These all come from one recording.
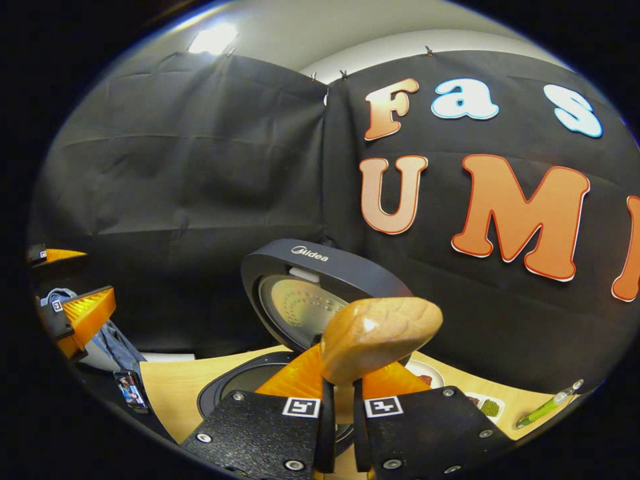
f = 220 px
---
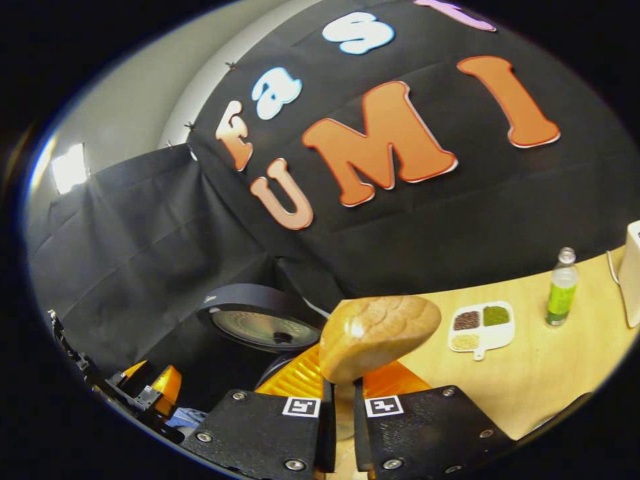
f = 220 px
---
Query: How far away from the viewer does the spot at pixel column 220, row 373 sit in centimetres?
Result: Approx. 78cm
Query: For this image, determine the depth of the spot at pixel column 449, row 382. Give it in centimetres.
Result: Approx. 27cm
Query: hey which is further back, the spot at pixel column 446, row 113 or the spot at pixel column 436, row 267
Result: The spot at pixel column 436, row 267
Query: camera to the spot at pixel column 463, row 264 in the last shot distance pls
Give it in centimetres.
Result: Approx. 52cm
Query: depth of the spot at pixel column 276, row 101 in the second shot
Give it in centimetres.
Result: Approx. 59cm
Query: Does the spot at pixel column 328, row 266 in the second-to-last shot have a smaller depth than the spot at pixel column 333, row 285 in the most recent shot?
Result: Yep
